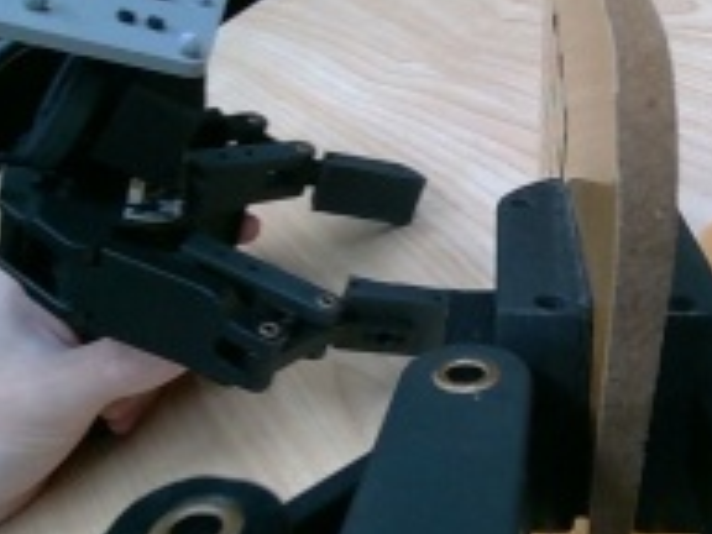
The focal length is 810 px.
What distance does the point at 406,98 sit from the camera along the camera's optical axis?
389 millimetres

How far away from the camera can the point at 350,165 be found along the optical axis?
1.010 feet

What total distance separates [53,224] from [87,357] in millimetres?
55

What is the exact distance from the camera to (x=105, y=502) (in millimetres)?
293

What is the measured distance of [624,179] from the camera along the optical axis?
0.199 ft

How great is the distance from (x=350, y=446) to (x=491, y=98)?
0.574 feet

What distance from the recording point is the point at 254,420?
28.7 cm

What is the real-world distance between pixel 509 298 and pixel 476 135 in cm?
26.9

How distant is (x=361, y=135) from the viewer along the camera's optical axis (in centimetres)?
38.3

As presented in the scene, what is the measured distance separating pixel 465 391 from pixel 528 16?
355 mm

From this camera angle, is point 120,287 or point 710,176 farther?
point 710,176

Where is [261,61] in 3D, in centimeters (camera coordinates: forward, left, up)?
(48.4, 5.3, 12.1)

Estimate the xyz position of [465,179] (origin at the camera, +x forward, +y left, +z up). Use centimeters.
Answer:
(32.6, -4.5, 3.6)

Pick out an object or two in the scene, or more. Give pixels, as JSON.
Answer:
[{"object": "panel", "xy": [613, 127]}]

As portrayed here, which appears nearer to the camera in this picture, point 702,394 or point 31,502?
point 702,394

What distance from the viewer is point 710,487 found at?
0.07 metres

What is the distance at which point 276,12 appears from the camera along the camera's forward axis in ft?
1.73
